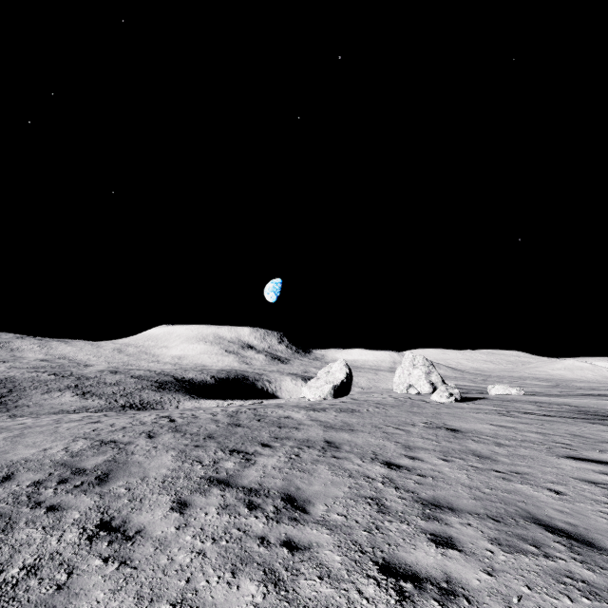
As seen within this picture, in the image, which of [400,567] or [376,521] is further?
[376,521]

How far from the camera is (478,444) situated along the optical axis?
31.9ft

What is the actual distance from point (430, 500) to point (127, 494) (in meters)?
5.55

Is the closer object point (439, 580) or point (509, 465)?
point (439, 580)

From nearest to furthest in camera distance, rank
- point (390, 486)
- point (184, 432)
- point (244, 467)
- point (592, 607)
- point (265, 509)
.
point (592, 607) < point (265, 509) < point (390, 486) < point (244, 467) < point (184, 432)

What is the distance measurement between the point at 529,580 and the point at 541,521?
6.17 ft

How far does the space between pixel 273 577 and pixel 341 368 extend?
40357mm

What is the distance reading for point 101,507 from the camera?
201 inches

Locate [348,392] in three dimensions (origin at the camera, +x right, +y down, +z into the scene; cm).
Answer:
(601, 1209, 4138)

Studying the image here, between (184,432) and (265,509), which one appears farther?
(184,432)

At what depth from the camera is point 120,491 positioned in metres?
5.76

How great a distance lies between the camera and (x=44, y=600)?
123 inches

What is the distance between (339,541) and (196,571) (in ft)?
6.06

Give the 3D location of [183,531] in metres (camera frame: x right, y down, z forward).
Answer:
(-1.75, 3.31, 4.42)

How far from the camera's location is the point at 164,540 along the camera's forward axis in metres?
4.20

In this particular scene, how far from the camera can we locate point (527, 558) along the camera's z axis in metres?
3.83

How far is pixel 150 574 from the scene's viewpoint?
3.54 meters

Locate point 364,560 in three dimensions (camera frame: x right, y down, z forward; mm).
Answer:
(747, 3171, 3766)

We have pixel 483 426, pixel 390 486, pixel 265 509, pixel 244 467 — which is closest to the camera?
pixel 265 509

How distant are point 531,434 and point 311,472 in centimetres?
933

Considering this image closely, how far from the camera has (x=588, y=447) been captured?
30.5ft

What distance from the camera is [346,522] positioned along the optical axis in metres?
4.67

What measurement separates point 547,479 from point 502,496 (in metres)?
1.80
